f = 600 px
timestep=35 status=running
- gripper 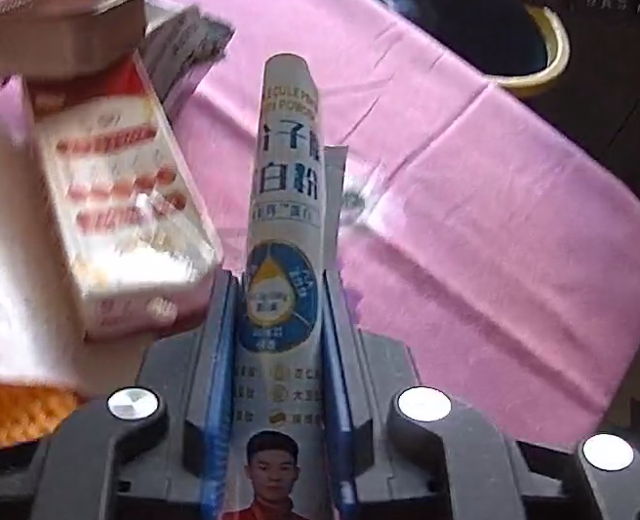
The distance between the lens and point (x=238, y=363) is 0.099 meters.
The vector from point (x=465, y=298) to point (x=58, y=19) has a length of 0.201 meters.
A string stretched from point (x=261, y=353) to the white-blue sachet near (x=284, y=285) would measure 0.012 meters.
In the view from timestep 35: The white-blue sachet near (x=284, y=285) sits 0.103 meters from the camera.
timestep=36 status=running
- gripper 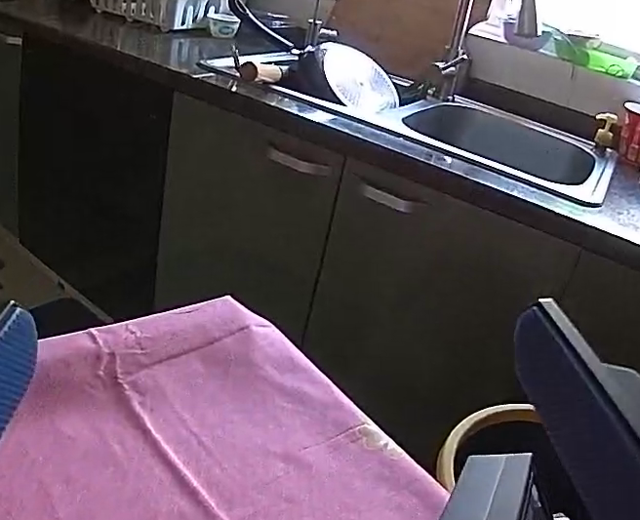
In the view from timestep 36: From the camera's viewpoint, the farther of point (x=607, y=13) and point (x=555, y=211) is point (x=607, y=13).
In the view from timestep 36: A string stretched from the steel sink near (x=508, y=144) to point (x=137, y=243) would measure 0.856 meters.
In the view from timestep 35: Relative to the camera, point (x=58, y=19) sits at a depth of 0.190 meters.
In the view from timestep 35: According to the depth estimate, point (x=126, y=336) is 0.212 meters from the camera.
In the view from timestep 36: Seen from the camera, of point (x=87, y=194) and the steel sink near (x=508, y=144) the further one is point (x=87, y=194).
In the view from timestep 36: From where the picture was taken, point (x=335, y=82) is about 1.118 meters away.
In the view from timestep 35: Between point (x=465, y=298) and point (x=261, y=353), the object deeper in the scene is point (x=465, y=298).
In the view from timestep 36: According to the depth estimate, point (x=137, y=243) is 1.353 meters from the camera.
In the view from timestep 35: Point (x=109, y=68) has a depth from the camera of 0.235 meters.
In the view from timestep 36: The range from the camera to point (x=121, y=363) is 0.484 meters.
